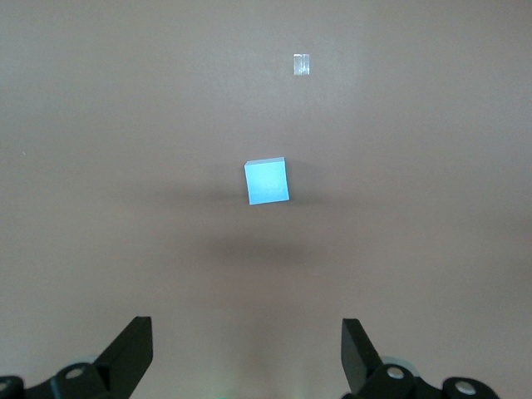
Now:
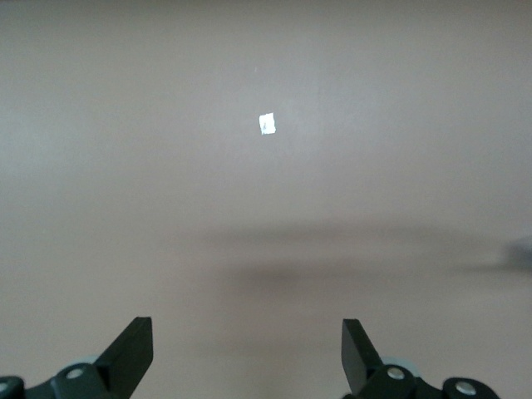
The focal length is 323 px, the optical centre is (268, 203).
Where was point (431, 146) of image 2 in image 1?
[467, 116]
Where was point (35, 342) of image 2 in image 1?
[6, 275]
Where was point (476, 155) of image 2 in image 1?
[509, 131]
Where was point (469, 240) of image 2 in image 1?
[482, 217]
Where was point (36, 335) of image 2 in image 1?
[8, 268]
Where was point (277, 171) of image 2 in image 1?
[304, 119]
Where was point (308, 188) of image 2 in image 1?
[334, 142]
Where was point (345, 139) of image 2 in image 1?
[382, 94]
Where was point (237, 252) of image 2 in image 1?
[247, 201]
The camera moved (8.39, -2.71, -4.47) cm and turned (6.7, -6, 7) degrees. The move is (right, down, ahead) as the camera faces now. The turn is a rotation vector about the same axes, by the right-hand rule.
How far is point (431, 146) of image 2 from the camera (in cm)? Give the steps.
Same point in image 1: (467, 116)
Lens distortion: small
Corrected for the turn = (467, 116) rotated by (-6.7, 6, -7) degrees = (499, 124)
Parallax in x = 499 - 431 = 68 px
Pixels from centre = 499 - 268 = 231 px
Depth = (focal length * move right - pixels from centre * move ahead) / parallax = (323 * 8.39 - 231 * (-4.47)) / 68 = (2709.97 - (-1032.57)) / 68 = 3742.54 / 68 = 55.0 cm
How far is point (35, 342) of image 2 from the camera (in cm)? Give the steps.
Same point in image 1: (6, 275)
Lens distortion: small
Corrected for the turn = (6, 275) rotated by (-6.7, 6, -7) degrees = (62, 338)
Parallax in x = 62 - 35 = 27 px
Pixels from centre = 62 - 268 = -206 px
Depth = (focal length * move right - pixels from centre * move ahead) / parallax = (323 * 8.39 - (-206) * (-4.47)) / 27 = (2709.97 - 920.82) / 27 = 1789.15 / 27 = 66.3 cm
